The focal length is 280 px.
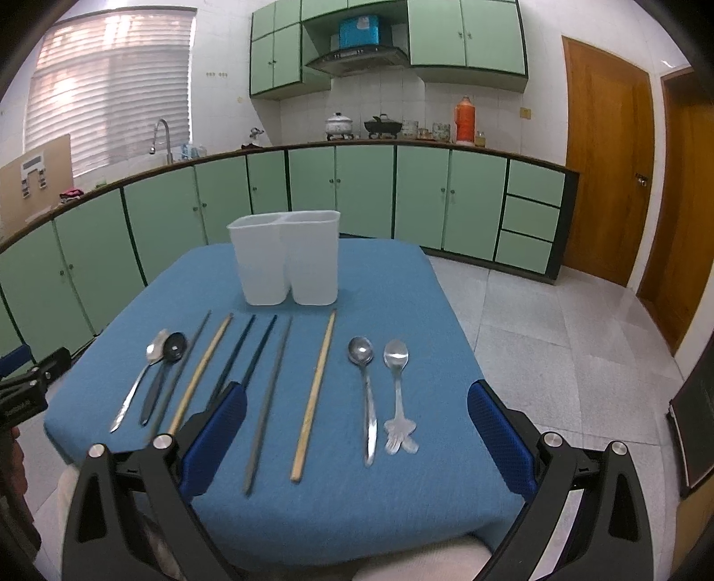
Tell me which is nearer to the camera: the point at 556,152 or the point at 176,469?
the point at 176,469

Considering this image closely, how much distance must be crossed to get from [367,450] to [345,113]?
2.62 m

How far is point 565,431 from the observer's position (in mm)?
657

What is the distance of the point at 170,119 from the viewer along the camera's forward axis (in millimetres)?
1341

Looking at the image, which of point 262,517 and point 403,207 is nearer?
point 262,517

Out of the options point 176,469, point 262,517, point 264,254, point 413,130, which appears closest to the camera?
point 176,469

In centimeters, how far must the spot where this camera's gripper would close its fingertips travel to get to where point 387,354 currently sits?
16.4

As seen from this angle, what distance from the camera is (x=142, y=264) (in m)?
1.17

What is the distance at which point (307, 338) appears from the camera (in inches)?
12.73

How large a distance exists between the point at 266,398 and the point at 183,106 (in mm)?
2362

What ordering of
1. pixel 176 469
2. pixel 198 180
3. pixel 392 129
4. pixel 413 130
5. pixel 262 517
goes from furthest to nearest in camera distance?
pixel 392 129, pixel 413 130, pixel 198 180, pixel 262 517, pixel 176 469

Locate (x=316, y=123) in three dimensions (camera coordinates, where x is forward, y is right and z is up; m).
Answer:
(2.220, -0.397, 1.759)

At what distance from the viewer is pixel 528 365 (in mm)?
936

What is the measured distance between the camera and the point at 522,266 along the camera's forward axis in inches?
60.76

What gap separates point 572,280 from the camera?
1.57 metres

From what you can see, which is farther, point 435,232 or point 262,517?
point 435,232

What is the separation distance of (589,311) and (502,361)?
927mm

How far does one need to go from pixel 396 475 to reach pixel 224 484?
13.6cm

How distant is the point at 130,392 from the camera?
22.6cm

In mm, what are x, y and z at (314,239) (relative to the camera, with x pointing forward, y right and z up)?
(331, -53, 80)

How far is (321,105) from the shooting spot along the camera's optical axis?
2101 mm

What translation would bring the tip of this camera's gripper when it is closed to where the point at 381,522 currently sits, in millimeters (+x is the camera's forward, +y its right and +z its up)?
(18, 16, -116)

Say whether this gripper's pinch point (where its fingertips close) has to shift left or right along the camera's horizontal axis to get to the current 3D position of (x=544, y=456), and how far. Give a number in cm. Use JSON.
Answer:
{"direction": "right", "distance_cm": 5.5}

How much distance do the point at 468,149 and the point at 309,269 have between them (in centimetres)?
152.1

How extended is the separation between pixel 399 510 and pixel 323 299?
11.16 inches

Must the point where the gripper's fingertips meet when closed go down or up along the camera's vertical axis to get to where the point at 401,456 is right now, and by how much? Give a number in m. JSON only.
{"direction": "down", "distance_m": 0.085}

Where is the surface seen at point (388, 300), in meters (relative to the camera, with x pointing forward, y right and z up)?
(0.395, 0.045, 0.007)
